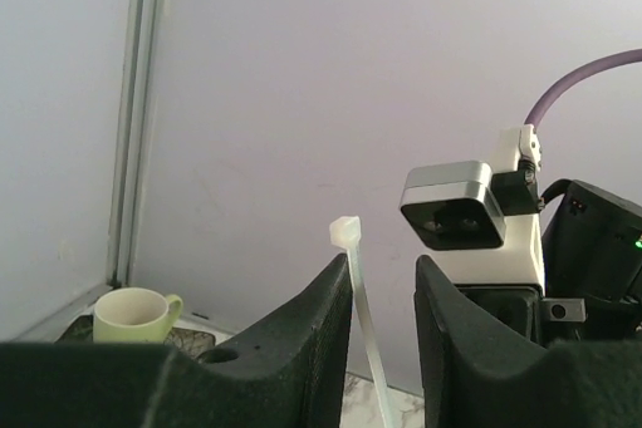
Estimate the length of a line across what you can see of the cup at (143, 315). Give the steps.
True size ≈ 10.8 cm
Edge pixels: (94, 315), (180, 315)
Size in pixels = 180 − 94 = 86 px
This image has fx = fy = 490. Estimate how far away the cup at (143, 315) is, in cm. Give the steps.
Distance from the camera = focal length × true size / size in pixels = 490 × 10.8 / 86 = 61.5 cm
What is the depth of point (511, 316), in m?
0.211
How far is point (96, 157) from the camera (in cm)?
73.3
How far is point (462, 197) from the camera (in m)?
0.208
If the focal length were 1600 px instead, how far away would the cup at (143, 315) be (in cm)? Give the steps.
Distance from the camera = focal length × true size / size in pixels = 1600 × 10.8 / 86 = 200.9 cm
